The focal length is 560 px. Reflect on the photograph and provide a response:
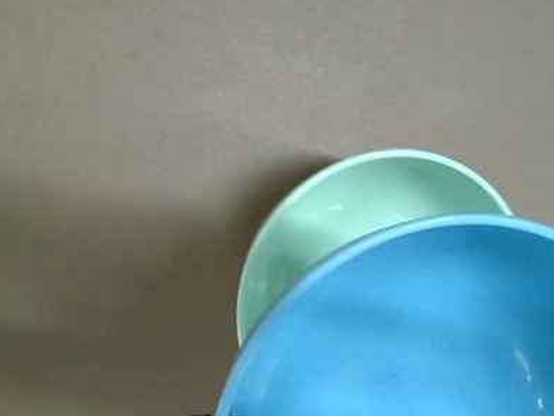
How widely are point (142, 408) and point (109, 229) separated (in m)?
0.09

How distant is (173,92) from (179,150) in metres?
0.03

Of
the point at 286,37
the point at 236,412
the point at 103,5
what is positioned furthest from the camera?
the point at 286,37

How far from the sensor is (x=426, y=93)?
0.29 meters

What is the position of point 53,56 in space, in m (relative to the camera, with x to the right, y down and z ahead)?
(-0.098, -0.066, 0.240)

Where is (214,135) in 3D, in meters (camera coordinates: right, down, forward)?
(-0.030, -0.034, 0.262)

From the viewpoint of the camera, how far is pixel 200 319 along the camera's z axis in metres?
0.27

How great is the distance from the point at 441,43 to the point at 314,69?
0.223ft

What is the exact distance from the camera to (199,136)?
0.26 meters

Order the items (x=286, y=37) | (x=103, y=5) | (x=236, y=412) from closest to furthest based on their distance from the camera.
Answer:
1. (x=236, y=412)
2. (x=103, y=5)
3. (x=286, y=37)

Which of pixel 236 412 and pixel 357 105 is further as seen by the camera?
pixel 357 105

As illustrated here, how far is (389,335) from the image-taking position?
0.525 feet

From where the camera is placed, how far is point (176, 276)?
0.27 metres

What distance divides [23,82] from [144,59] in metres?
0.05

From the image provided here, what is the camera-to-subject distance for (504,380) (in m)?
0.16

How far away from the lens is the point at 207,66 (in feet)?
0.84

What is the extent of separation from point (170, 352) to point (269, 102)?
0.431ft

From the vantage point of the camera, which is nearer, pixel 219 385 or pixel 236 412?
pixel 236 412

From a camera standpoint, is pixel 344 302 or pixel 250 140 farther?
pixel 250 140

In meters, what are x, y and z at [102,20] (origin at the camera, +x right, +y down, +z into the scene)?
(-0.077, -0.082, 0.244)

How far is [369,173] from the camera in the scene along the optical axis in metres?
0.25

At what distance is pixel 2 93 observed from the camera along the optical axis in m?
0.24

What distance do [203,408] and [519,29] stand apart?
25.4cm
